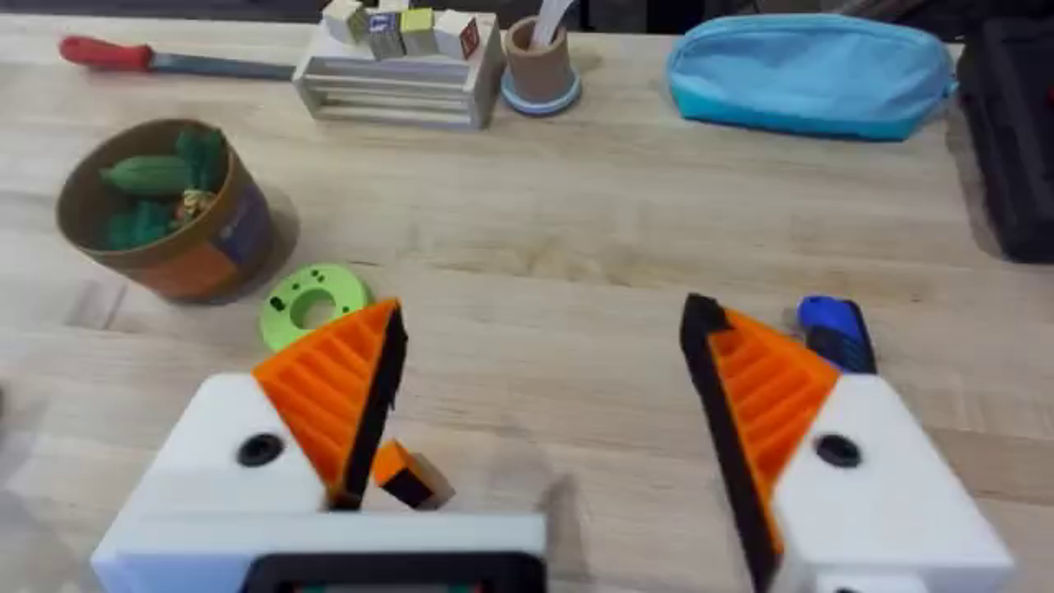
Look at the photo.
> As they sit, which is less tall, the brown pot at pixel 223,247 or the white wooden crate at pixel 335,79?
The white wooden crate.
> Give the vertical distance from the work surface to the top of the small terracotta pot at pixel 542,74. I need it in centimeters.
Around 7.0 cm.
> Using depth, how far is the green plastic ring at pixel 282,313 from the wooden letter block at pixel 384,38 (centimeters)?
Around 27.6 cm.
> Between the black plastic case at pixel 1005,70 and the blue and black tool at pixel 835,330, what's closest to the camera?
The blue and black tool.
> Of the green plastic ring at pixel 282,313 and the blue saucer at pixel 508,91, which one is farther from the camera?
The blue saucer.
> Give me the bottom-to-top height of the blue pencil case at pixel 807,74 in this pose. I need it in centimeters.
Around 9.4 cm.
